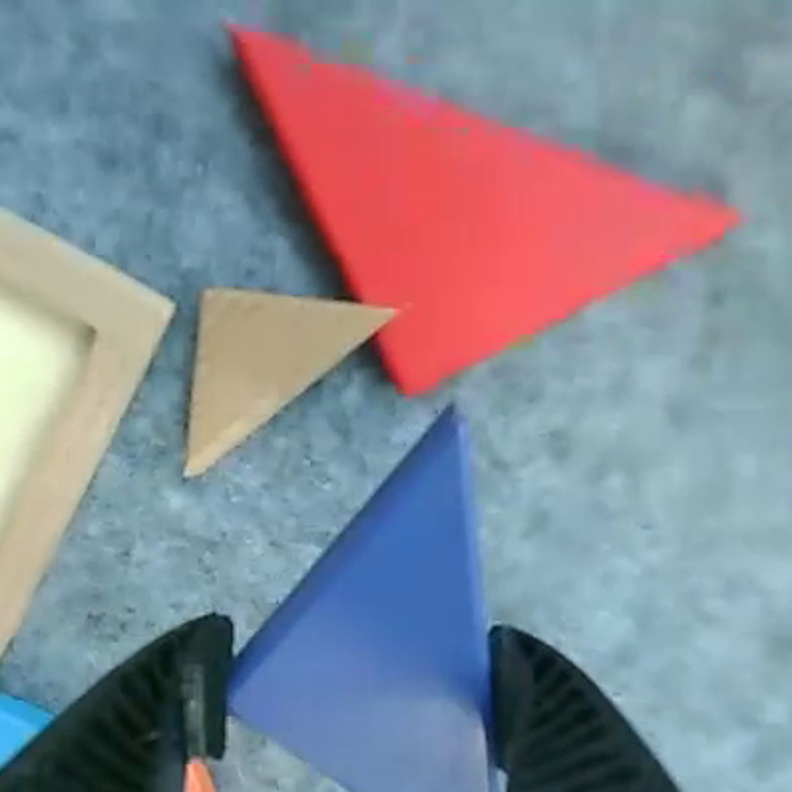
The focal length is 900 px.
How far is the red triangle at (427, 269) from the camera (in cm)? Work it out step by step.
True span ≈ 4.7 cm
Edges: (388, 374), (485, 117)
Span in pixels = sqrt((485 - 388)^2 + (374 - 117)^2) = 275 px
Depth = focal length * true span / span in pixels = 900 * 4.7 / 275 = 15.4 cm
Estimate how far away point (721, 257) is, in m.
0.167
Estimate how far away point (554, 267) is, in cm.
16.1
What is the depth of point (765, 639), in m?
0.188
